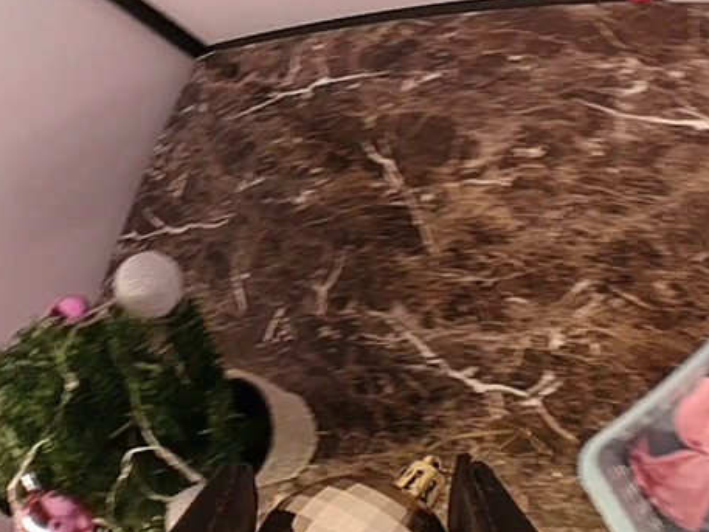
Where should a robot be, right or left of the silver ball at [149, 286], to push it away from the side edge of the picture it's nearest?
left
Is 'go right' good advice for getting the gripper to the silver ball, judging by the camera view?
no
